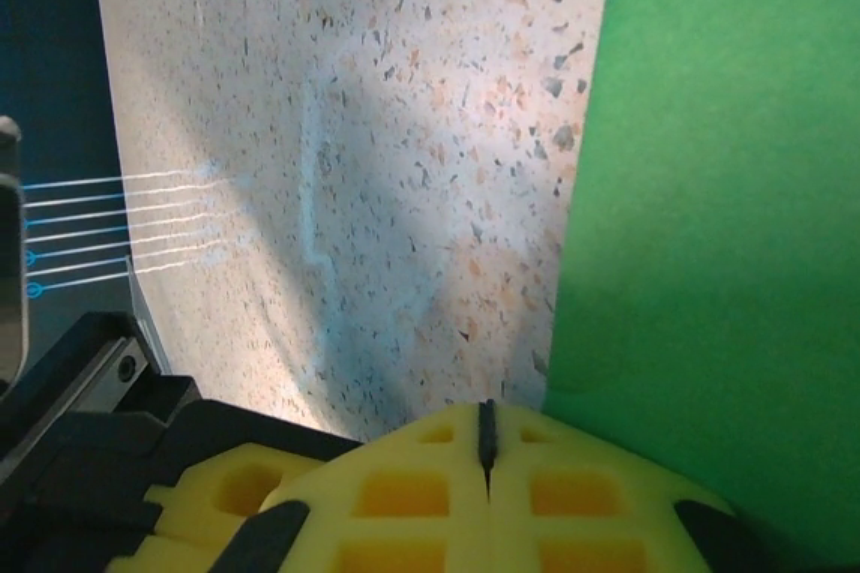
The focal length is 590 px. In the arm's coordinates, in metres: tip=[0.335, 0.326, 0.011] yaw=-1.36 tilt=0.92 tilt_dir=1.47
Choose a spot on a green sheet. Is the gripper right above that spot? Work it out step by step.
Green sheet: pixel (758, 329)
Going straight down, the gripper lands at: (520, 424)
Gap right in the picture: about 0.039 m
Gap up in the picture: about 0.029 m
Picture right, in the arm's axes = (cos(yaw), sin(yaw)) = (cos(-1.36), sin(-1.36)) = (0.209, -0.978)
Picture up, in the arm's axes = (-sin(yaw), cos(yaw)) = (0.978, 0.209)
Move = gap right * picture right + gap up * picture up = 0.039 * (0.209, -0.978) + 0.029 * (0.978, 0.209) = (0.037, -0.032) m
Target = tip + move = (0.335, 0.326) + (0.037, -0.032) = (0.372, 0.294) m
Length of the move = sqrt(0.037^2 + (-0.032)^2) = 0.049 m
Lined up (within 0.02 m)? 0.049 >= 0.02, so no
